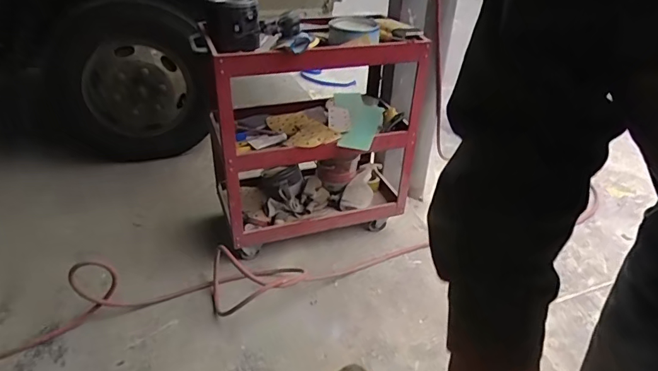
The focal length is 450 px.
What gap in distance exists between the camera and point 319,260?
1597mm

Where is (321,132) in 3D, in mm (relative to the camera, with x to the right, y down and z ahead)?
(-25, -167, 1424)

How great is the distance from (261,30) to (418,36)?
1.560ft

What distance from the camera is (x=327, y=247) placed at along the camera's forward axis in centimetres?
161.5

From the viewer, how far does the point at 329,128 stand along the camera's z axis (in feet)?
4.766

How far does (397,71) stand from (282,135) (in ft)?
1.677

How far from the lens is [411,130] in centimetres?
149.3

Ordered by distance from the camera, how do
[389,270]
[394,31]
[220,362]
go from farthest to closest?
[389,270], [394,31], [220,362]

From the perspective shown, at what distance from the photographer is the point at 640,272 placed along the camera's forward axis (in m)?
0.508

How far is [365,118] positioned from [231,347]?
0.835 meters

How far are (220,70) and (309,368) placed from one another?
82.1 centimetres

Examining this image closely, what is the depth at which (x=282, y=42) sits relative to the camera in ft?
3.973

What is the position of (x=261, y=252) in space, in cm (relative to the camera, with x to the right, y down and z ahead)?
(-22.4, 22.1, 151.1)

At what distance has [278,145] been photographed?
139.3cm

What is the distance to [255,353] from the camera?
124.0 cm

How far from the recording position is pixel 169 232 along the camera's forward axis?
164.0 centimetres

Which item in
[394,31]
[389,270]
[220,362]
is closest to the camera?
[220,362]

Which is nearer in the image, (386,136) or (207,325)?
(207,325)

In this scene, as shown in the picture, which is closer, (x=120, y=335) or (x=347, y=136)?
(x=120, y=335)

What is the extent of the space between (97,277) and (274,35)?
925 millimetres

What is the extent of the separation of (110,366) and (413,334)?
0.828 meters

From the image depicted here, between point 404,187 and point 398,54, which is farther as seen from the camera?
point 404,187

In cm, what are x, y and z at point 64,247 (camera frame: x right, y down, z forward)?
(-91.8, 21.6, 157.5)
